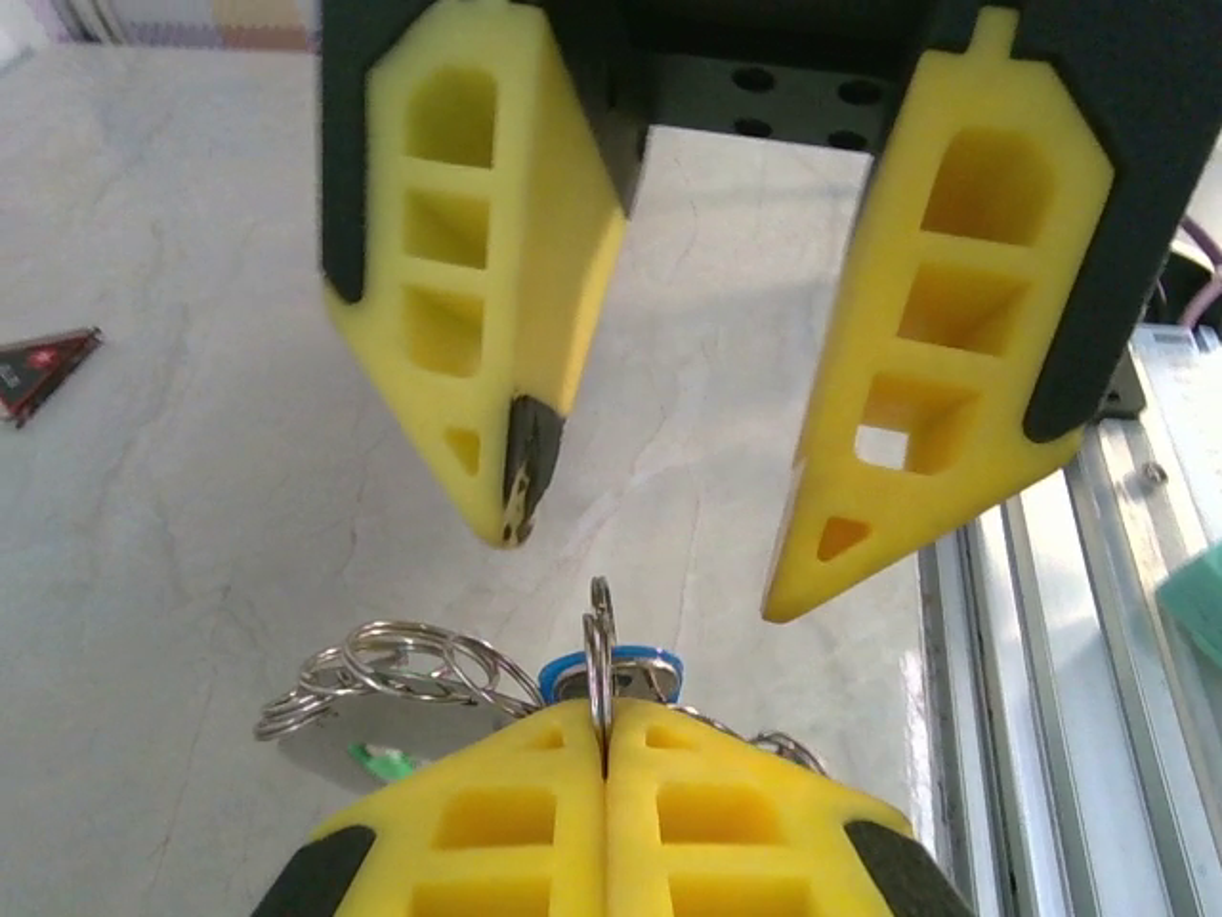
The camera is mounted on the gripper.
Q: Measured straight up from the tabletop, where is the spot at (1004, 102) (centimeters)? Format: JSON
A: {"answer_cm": 23.6}
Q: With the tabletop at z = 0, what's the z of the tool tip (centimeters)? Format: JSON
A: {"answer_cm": 17.6}
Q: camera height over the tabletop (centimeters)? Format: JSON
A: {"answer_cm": 27.1}
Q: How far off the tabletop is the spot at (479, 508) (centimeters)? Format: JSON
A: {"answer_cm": 19.4}
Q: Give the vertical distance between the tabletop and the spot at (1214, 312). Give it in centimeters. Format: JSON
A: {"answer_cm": 0.0}
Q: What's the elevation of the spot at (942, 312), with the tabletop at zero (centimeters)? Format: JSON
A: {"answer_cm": 21.7}
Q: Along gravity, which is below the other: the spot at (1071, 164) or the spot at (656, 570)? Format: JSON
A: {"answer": "spot at (656, 570)"}
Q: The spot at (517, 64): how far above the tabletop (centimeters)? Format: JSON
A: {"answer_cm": 23.5}
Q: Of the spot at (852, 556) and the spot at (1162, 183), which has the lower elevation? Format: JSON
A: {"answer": "spot at (852, 556)"}
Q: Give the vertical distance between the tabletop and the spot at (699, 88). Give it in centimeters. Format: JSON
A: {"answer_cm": 21.4}
